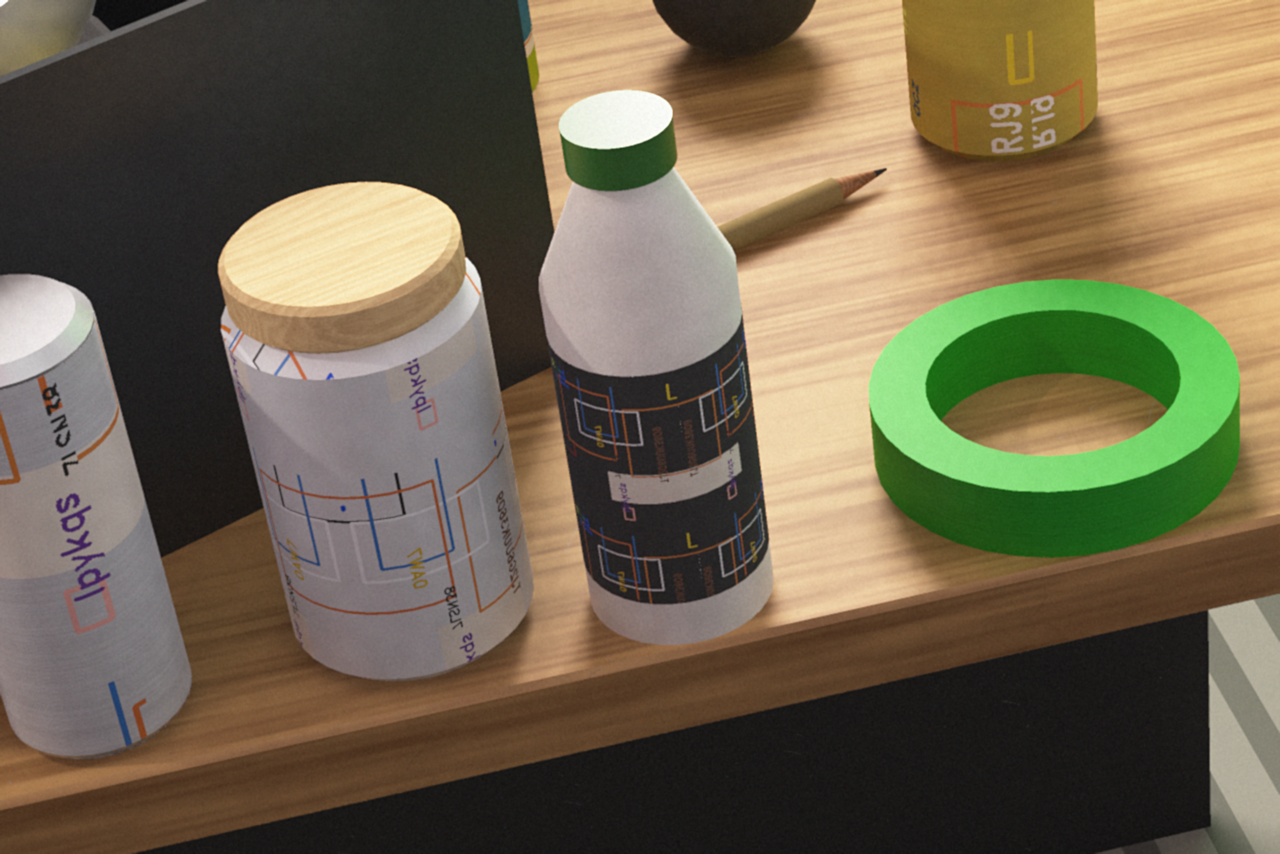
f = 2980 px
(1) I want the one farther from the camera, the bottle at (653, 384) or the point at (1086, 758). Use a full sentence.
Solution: When the bottle at (653, 384) and the point at (1086, 758) are compared by camera distance, the farther is the point at (1086, 758).
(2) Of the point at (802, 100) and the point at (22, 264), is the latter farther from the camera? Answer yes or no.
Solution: no
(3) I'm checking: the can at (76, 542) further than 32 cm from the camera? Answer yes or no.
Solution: yes
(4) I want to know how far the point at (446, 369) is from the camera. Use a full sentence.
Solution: The distance between the lens and the point at (446, 369) is 79.5 cm.
